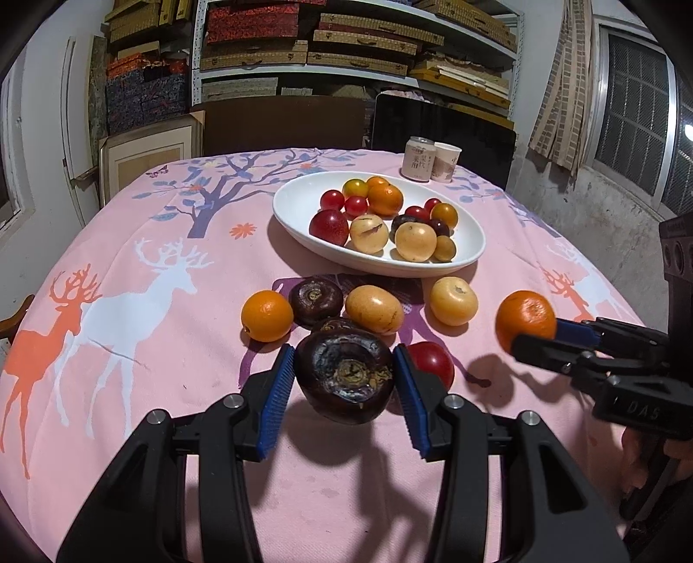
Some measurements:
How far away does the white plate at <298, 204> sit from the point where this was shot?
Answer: About 32.2 cm.
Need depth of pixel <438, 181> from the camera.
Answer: Close to 54.1 cm.
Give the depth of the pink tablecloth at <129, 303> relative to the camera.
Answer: It's about 18.1 cm away.
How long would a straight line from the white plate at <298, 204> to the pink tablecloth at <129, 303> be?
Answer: I'd say 22.7 cm.
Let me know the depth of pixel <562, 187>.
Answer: The depth is 110.7 cm.
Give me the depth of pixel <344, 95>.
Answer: Close to 117.1 cm.
